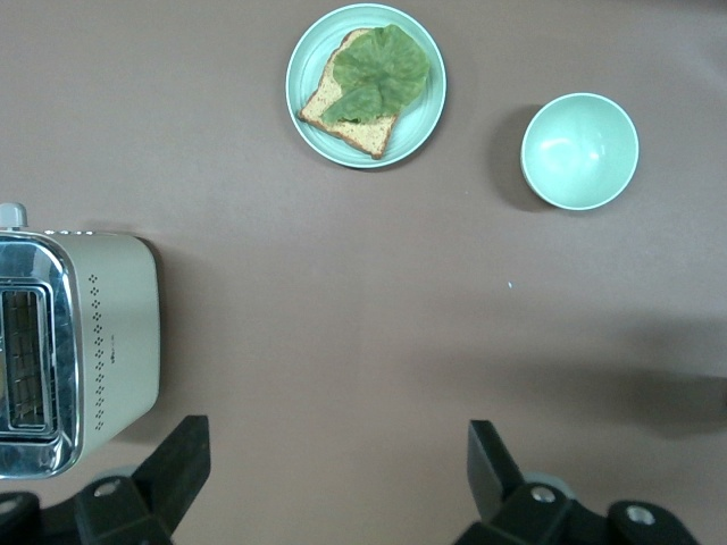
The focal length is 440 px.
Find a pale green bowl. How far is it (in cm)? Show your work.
Pixel: (579, 156)
Edges: (521, 151), (637, 151)
Span in pixels = 637 − 521 = 116 px
Physical span ≈ 13.4 cm
Distance = focal length × physical span ÷ span in pixels = 440 × 13.4 ÷ 116 = 50.8 cm
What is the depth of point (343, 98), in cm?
54.0
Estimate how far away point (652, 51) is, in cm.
55.3
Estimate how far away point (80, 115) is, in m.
0.587
